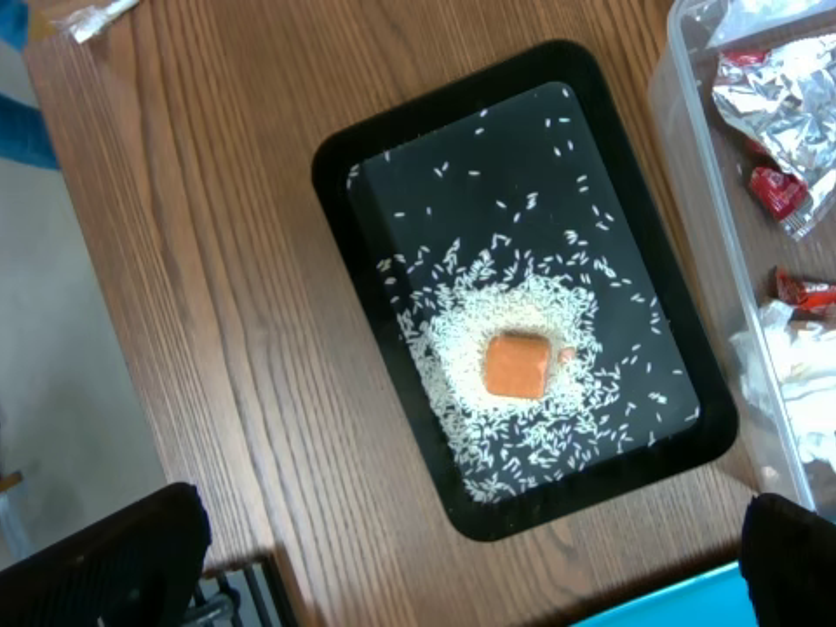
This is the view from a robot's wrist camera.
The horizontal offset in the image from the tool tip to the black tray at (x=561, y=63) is 0.056 meters to the right.
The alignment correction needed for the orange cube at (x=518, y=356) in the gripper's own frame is 0.027 meters to the right and 0.107 meters down.
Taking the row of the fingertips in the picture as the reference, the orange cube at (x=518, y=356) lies above it.
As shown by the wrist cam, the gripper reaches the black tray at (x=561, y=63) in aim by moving up.
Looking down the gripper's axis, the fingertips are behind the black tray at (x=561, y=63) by 0.330 meters.
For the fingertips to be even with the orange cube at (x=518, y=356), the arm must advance 0.237 meters.
